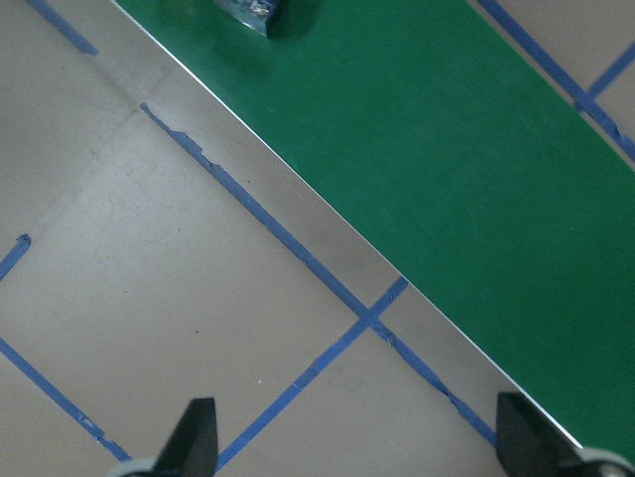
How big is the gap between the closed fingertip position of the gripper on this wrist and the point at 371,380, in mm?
236

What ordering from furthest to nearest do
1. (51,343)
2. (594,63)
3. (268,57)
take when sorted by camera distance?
(51,343)
(594,63)
(268,57)

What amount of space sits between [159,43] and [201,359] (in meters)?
0.245

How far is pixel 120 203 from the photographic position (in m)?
0.376

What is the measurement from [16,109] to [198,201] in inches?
6.49

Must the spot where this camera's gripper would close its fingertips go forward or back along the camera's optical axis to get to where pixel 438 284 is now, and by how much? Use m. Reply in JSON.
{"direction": "forward", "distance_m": 0.144}

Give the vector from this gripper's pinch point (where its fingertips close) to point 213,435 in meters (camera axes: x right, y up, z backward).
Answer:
(-0.045, -0.004, 0.016)

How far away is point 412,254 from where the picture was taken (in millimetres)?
303

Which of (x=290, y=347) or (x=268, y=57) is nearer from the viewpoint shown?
(x=268, y=57)

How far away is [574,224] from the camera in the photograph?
0.983 feet

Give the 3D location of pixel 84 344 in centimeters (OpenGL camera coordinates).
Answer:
(-19.8, -8.8, -39.0)

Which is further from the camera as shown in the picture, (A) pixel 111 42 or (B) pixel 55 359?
(B) pixel 55 359

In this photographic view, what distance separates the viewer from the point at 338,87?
29.5 centimetres

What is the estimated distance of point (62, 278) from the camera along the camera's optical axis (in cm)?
38.4

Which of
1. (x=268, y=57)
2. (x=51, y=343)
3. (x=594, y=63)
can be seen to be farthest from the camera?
(x=51, y=343)

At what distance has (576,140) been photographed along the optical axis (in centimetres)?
29.3

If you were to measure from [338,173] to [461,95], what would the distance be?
9.2cm

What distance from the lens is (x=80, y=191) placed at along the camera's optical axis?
0.376 m

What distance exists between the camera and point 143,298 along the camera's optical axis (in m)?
0.384

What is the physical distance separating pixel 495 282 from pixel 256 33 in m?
0.224

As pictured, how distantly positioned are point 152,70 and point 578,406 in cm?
39.9

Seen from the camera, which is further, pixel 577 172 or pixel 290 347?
pixel 290 347

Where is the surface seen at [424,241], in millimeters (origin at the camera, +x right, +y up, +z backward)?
(69, -1, -303)

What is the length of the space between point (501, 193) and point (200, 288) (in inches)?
9.54

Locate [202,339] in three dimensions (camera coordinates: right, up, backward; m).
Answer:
(-0.097, -0.083, -0.387)

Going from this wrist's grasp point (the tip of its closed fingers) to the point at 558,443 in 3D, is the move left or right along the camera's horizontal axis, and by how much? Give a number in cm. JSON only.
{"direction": "right", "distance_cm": 4.7}

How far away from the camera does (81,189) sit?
37.6 centimetres
